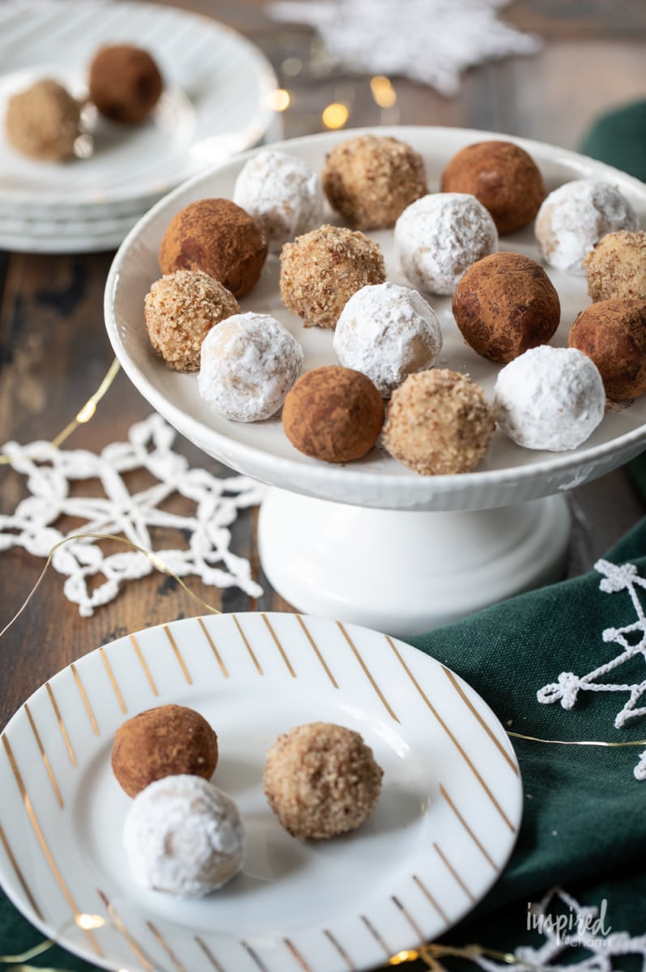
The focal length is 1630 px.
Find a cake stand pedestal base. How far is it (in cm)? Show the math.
Location: (407, 558)
Edge pixels: (261, 560), (564, 555)
Span in pixels = √((564 − 261)² + (560 − 555)²) = 303 px
Real span ≈ 9.8 cm
Depth = focal length × real span / span in pixels = 1630 × 9.8 / 303 = 52.7 cm
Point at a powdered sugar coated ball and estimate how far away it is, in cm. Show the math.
Location: (184, 836)
Edge pixels: (130, 806), (239, 869)
Span in pixels = √((239 − 130)² + (869 − 806)²) = 126 px
Real span ≈ 3.2 cm
Depth = focal length × real span / span in pixels = 1630 × 3.2 / 126 = 41.4 cm
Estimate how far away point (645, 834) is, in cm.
43.4
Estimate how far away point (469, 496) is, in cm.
45.2
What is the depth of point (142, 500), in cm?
57.5
